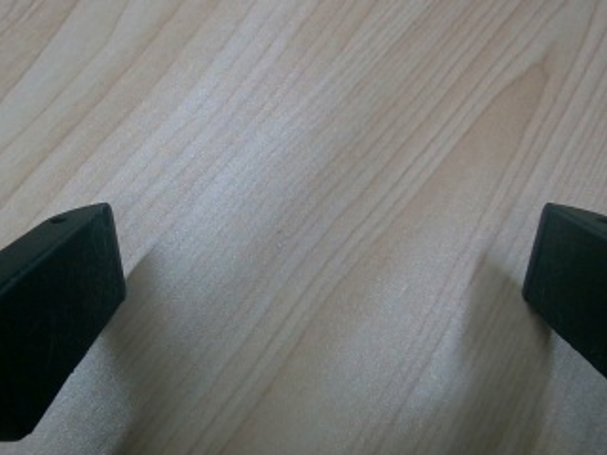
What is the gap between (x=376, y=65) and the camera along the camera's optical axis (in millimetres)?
122

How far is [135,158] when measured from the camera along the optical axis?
0.356 ft

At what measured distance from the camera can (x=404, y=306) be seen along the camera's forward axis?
0.314 ft

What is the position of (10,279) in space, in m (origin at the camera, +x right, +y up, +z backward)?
(-0.039, -0.007, -0.053)

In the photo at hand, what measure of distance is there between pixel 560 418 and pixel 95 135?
0.131 metres

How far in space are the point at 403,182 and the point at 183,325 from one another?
65 mm

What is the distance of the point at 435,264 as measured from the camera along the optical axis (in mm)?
100

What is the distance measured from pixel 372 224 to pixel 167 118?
2.49 inches

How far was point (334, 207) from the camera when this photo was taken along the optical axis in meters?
0.105

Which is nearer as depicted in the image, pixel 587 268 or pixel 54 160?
pixel 587 268

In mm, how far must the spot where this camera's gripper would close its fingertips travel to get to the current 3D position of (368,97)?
41

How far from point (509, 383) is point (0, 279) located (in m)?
0.096

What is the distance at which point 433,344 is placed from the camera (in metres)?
0.093

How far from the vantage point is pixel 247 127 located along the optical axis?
0.370ft

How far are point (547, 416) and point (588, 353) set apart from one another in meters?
0.023

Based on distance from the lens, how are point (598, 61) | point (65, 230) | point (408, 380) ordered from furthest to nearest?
point (598, 61) → point (408, 380) → point (65, 230)

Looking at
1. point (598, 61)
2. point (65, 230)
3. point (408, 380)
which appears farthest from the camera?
point (598, 61)

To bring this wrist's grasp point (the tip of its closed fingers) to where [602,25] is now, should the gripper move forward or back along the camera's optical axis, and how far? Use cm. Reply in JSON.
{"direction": "forward", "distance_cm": 1.9}

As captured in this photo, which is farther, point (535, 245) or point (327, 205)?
point (327, 205)

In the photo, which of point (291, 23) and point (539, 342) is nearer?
point (539, 342)

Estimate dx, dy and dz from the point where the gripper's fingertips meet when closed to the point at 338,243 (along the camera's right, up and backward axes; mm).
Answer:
(1, -2, 11)

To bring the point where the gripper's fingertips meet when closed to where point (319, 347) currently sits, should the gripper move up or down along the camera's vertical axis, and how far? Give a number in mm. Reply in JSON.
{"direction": "down", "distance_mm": 25}

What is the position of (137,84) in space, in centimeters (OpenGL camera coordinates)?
(-4.8, 4.1, -11.8)

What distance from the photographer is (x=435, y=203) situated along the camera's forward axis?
10.6 centimetres

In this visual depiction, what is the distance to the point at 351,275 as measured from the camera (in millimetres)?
98

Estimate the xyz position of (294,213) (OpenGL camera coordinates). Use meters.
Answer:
(-0.002, 0.004, -0.104)

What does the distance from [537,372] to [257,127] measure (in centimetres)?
9.0
